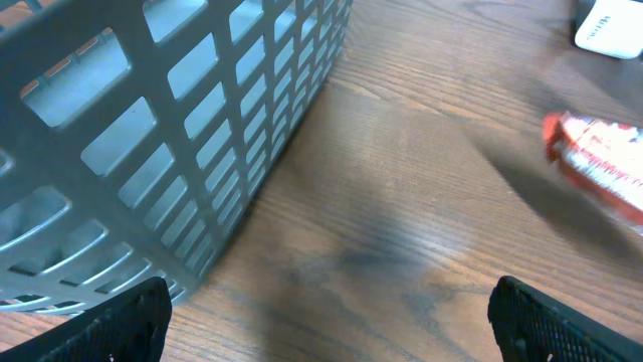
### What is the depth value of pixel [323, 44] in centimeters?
about 26.4cm

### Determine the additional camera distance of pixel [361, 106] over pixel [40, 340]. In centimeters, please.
about 30.8cm

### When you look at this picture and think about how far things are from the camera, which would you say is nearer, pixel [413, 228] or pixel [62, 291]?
pixel [62, 291]

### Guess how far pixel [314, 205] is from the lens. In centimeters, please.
about 29.9cm

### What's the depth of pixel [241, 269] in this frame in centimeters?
about 26.4cm

